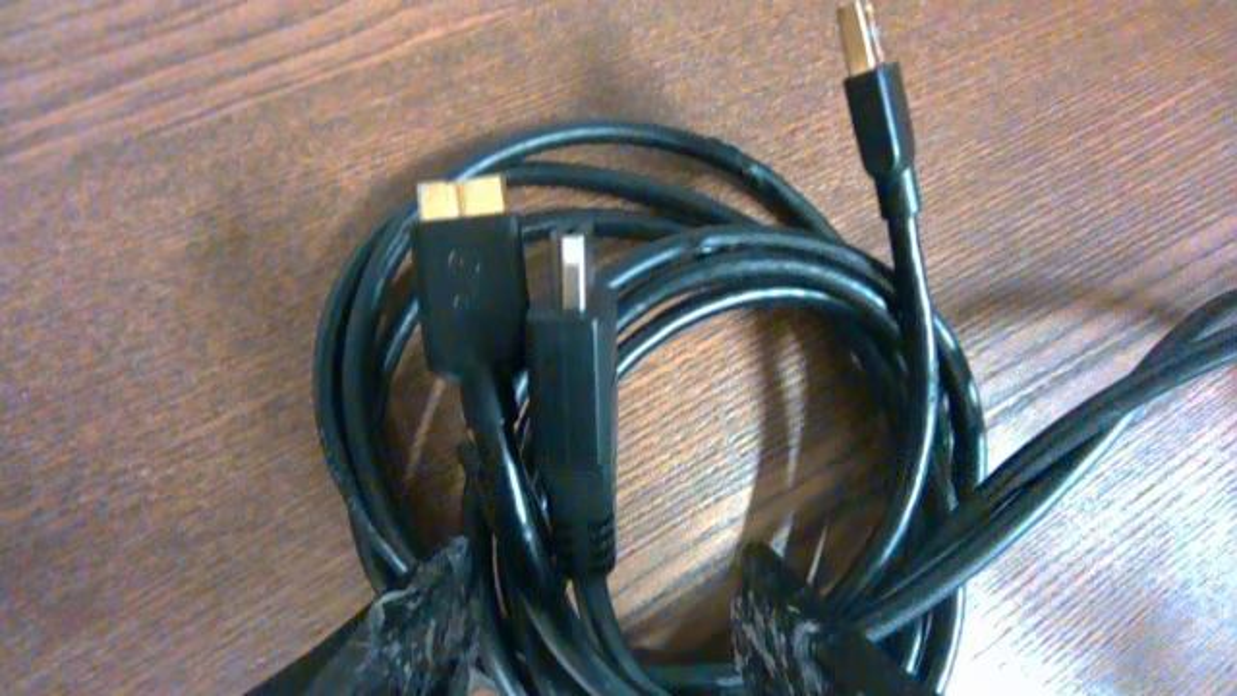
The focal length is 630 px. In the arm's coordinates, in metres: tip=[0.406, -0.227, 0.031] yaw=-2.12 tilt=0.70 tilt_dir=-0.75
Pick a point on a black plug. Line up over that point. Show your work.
Black plug: pixel (573, 406)
Where the gripper would land: (612, 570)
Offset right in the image ~ -0.008 m
Offset up in the image ~ 0.023 m
Image right, in the arm's axes = (cos(yaw), sin(yaw)) = (cos(-2.12), sin(-2.12)) = (-0.522, -0.853)
Image up, in the arm's axes = (-sin(yaw), cos(yaw)) = (0.853, -0.522)
Move = offset right * image right + offset up * image up = -0.008 * (-0.522, -0.853) + 0.023 * (0.853, -0.522) = (0.024, -0.005) m
Goal = tip + move = (0.406, -0.227) + (0.024, -0.005) = (0.430, -0.232) m
Length of the move = sqrt(0.024**2 + (-0.005)**2) = 0.025 m
Lined up already (within 0.02 m)? 0.025 >= 0.02, so no
